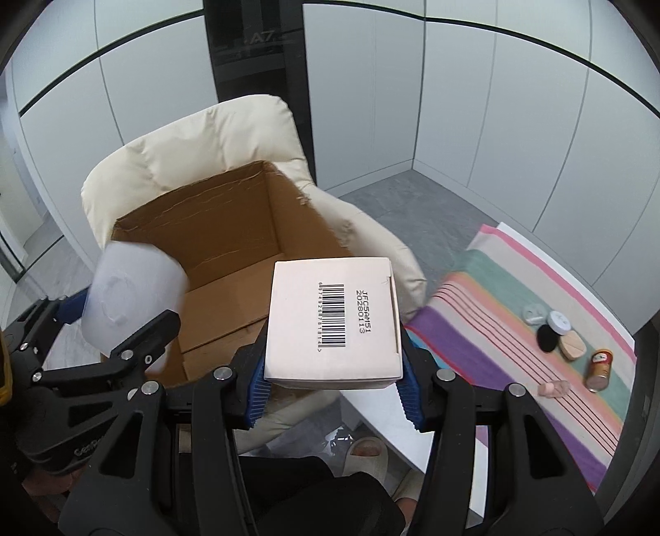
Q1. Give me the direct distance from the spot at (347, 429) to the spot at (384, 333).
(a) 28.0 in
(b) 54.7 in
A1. a

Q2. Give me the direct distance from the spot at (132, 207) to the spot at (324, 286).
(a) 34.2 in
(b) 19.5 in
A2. b

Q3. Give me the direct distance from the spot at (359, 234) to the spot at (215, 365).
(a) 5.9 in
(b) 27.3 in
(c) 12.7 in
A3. c

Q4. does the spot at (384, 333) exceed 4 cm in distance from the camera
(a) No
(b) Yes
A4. b

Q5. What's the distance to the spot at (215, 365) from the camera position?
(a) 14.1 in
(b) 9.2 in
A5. a

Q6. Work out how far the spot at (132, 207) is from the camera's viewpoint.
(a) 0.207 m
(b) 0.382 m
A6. b

